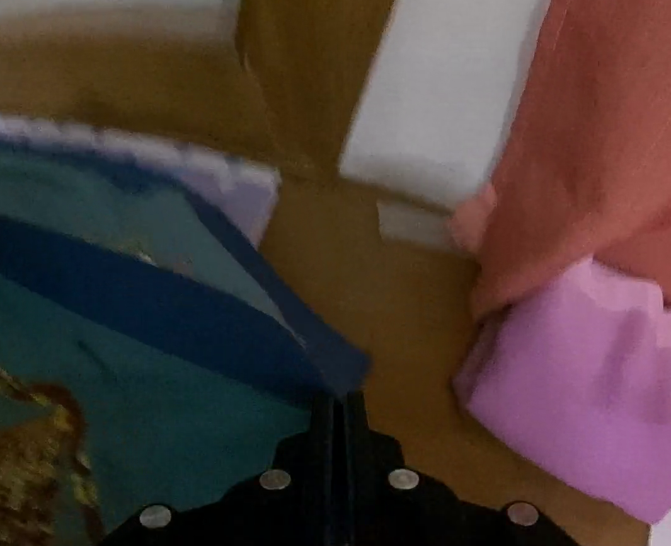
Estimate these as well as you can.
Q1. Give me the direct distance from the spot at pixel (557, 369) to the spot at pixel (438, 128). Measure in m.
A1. Roughly 0.204 metres.

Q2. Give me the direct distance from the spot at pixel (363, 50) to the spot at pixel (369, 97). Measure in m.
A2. Roughly 0.045 metres.

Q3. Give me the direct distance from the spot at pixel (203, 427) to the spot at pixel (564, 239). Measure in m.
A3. Roughly 0.233 metres.

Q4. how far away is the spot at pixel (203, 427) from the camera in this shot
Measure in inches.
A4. Roughly 7.1 inches.

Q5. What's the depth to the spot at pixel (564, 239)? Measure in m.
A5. Roughly 0.205 metres.

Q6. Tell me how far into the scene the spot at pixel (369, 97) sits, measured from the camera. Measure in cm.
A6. Roughly 28.0 centimetres.

